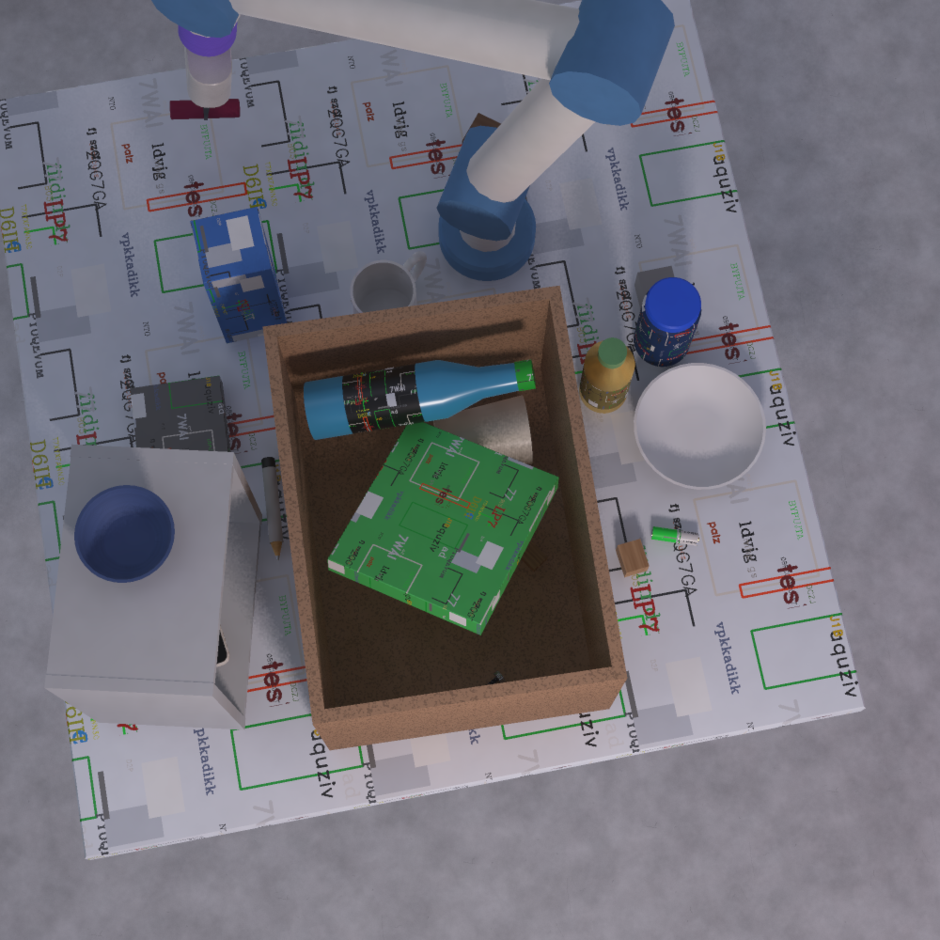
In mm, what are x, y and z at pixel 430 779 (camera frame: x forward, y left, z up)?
(1903, 42, -326)

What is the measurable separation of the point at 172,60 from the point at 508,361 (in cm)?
117.4

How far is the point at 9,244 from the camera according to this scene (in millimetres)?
2059

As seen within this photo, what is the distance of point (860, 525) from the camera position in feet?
8.832

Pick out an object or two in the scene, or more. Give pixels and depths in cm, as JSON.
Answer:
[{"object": "bottle", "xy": [406, 395], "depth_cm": 180.8}, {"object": "box", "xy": [444, 525], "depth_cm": 179.1}]

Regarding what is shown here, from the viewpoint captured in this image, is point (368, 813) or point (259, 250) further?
point (368, 813)

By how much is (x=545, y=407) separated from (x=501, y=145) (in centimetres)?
34.6

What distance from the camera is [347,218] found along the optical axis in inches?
81.43

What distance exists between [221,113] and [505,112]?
33.3cm

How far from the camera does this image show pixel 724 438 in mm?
1997

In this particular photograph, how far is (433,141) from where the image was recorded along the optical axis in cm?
209.4

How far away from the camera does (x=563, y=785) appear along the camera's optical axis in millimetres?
2591

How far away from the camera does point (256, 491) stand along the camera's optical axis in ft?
6.509

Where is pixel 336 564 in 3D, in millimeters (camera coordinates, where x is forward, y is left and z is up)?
(1769, 130, -92)

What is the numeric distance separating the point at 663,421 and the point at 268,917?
1003mm

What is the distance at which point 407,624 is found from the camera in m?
1.943

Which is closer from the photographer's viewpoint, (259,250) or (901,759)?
(259,250)

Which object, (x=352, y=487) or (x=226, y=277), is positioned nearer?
(x=226, y=277)
